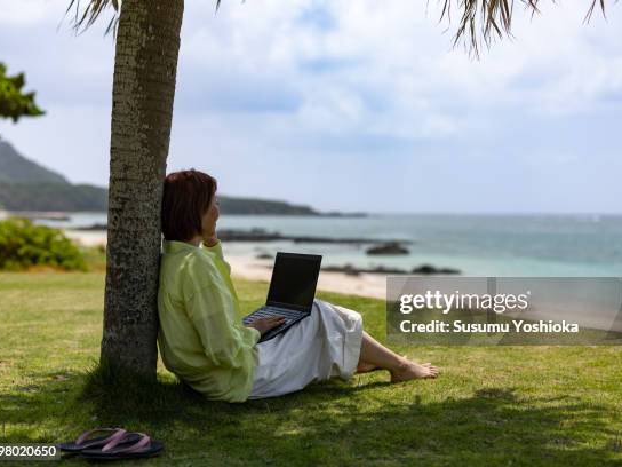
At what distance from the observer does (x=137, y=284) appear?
183 inches

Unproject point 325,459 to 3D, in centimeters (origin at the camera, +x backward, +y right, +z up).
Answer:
(-384, 6, -102)

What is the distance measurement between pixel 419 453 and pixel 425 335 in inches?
155

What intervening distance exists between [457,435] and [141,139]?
230 centimetres

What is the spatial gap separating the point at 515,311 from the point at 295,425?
19.6ft

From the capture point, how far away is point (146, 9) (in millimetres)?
4721

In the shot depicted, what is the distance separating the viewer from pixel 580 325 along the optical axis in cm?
832

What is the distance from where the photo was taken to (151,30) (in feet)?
15.4

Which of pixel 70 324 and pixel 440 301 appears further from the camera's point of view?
pixel 440 301

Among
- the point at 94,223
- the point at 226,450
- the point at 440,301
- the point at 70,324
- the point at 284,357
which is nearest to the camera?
the point at 226,450

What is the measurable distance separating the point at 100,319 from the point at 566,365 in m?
5.13

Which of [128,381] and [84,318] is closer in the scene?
[128,381]

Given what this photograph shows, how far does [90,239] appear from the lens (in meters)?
39.7

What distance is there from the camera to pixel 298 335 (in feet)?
16.2

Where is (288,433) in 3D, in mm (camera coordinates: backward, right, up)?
(-4311, -113, -1016)

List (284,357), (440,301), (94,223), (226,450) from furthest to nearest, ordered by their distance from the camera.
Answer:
1. (94,223)
2. (440,301)
3. (284,357)
4. (226,450)

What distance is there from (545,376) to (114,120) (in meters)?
3.38

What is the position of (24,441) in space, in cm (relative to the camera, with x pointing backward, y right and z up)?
(-422, -142, -103)

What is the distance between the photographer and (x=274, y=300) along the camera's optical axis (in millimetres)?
5348

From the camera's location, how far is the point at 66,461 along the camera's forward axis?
3.89m

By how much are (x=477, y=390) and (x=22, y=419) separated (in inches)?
107

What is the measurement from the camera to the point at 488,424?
4.46m

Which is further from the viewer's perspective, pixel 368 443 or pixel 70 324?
pixel 70 324
